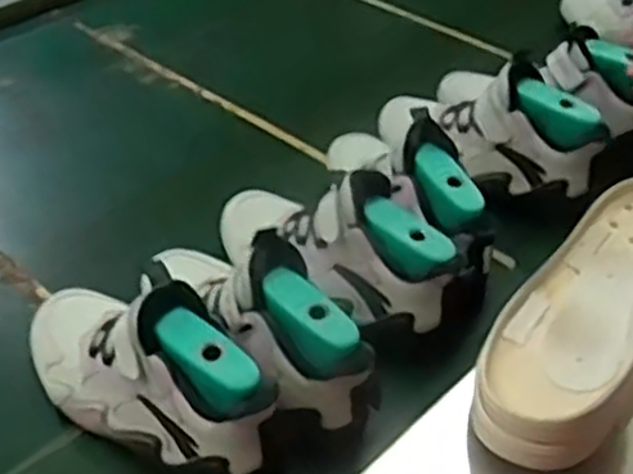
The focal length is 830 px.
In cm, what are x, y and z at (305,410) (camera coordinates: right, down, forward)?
(-0.7, 11.5, 54.4)

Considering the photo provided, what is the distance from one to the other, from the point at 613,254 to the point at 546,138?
0.530 feet

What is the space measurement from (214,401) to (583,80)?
18.94 inches

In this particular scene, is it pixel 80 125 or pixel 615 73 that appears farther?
pixel 80 125

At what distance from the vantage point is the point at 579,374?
0.528m

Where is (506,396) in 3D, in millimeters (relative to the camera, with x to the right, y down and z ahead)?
(120, 100, 513)

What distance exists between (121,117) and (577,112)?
0.482m

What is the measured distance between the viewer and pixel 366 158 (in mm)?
751

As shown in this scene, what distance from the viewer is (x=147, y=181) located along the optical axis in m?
0.837

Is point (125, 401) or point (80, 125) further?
point (80, 125)

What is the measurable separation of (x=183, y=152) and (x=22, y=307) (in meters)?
0.261

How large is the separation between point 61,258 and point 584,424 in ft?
1.579

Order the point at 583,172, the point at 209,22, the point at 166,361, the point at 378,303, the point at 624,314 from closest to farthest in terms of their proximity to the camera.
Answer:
1. the point at 166,361
2. the point at 624,314
3. the point at 378,303
4. the point at 583,172
5. the point at 209,22

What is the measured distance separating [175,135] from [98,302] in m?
0.310

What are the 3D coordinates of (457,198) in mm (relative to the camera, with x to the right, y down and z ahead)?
(107, -29, 629)

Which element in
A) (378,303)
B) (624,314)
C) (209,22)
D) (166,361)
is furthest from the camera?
(209,22)

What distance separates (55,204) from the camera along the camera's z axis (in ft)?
2.656

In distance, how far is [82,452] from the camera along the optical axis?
56.6 cm

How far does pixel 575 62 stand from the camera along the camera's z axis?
2.531ft

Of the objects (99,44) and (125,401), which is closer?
(125,401)

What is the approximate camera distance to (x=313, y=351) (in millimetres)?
518

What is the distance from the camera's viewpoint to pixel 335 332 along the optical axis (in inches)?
20.35

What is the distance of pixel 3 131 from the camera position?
0.889 metres
